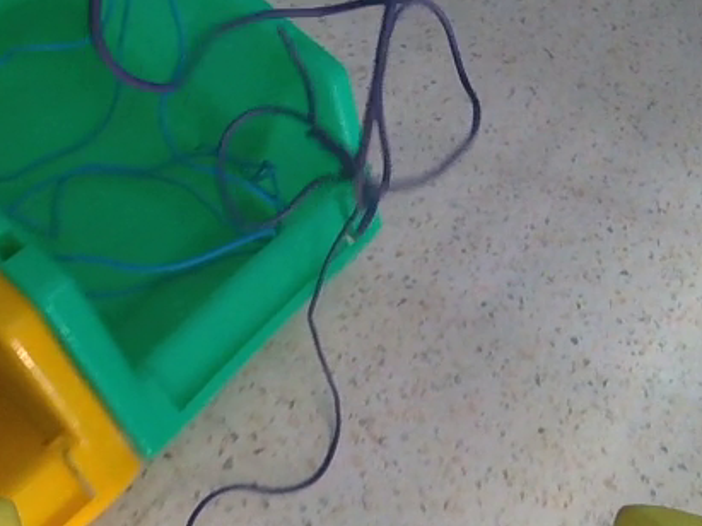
lens-to-green bin at x=229, y=330 distance:
20.6 centimetres
far object the table at x=610, y=280 vs the yellow bin at x=48, y=383:
The table
the surface at x=595, y=245 farther than the surface at x=675, y=492 by:
4.7 centimetres
the surface at x=678, y=286 depth value:
32.7 centimetres
depth difference (the surface at x=444, y=431 farther than the surface at x=200, y=393):
5.8 centimetres
